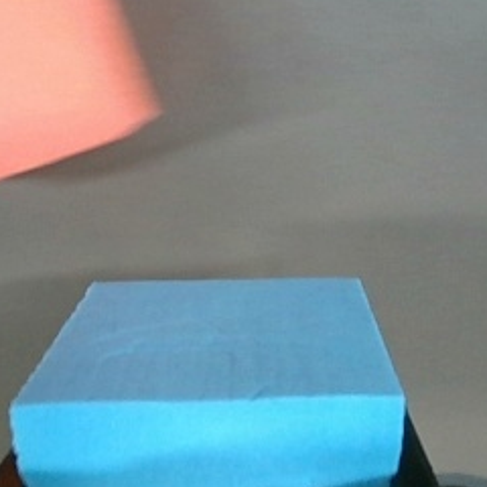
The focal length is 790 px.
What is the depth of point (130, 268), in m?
0.25
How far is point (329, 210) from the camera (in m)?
0.25
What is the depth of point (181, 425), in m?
0.12
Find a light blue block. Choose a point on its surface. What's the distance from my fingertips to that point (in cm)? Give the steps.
Where the fingertips would meet: at (222, 429), depth ≈ 16.4 cm
Light blue block: at (210, 425), depth ≈ 11.9 cm
Forward = object depth - fingertip depth = 11.9 - 16.4 = -4.5 cm
Right of the fingertips ≈ 0.1 cm
Down from the fingertips ≈ -1.7 cm
Straight-line distance = √(forward² + right² + down²) = √((-4.5)² + 0.1² + (-1.7)²) = 4.8 cm
